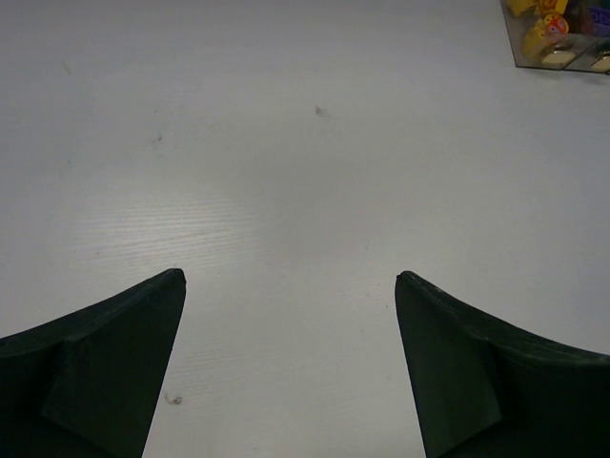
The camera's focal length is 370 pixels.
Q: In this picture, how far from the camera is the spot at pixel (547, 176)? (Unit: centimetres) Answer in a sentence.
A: The z-distance from the camera to the spot at pixel (547, 176) is 49.7 centimetres.
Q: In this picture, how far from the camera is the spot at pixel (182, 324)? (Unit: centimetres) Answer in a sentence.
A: The z-distance from the camera to the spot at pixel (182, 324) is 36.9 centimetres.
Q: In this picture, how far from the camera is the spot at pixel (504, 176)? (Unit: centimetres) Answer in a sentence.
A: The z-distance from the camera to the spot at pixel (504, 176) is 48.5 centimetres.
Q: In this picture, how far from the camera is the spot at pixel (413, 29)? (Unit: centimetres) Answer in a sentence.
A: The z-distance from the camera to the spot at pixel (413, 29) is 52.5 centimetres.
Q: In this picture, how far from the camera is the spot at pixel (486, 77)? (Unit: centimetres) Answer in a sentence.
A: The z-distance from the camera to the spot at pixel (486, 77) is 52.5 centimetres.
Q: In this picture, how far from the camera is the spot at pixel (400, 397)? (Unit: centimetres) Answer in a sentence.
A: The z-distance from the camera to the spot at pixel (400, 397) is 38.7 centimetres.
